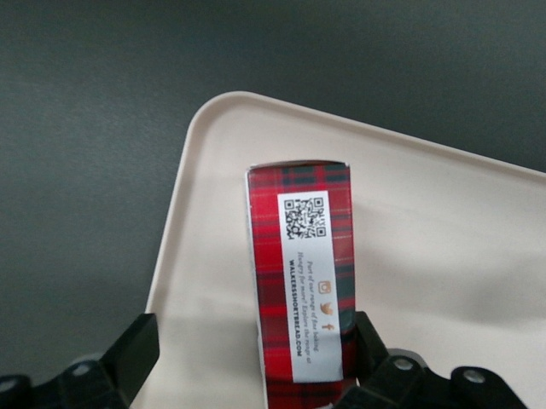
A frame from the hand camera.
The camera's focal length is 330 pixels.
What's the distance between the gripper's fingertips and the tray near (x=426, y=256)? Report lengths in cm. Format: JSON
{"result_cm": 14.5}
Say how the jaws should travel, in their own frame, to arrive at the red cookie box near (x=300, y=281). Report lengths in cm. Format: JSON Use signs: + is right and up and forward.
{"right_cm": 2.2, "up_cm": 3.0, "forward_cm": -3.3}
